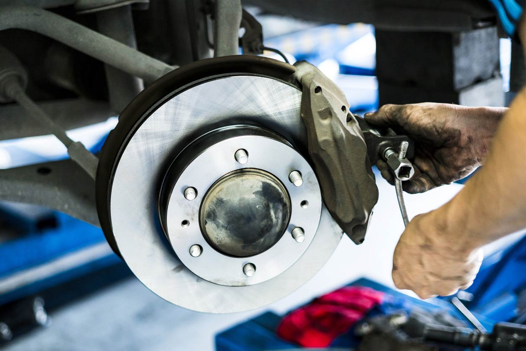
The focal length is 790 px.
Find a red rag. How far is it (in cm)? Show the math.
Position in the image: (327, 315)
Opposite edges: (281, 338), (382, 292)
Size in pixels = √((382 - 281)² + (338 - 292)²) = 111 px
Actual size ≈ 17.0 cm
Distance from the camera = focal length × actual size / size in pixels = 790 × 17.0 / 111 = 121.0 cm
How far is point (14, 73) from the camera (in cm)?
76.2
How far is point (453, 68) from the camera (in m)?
0.90
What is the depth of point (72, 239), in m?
1.47
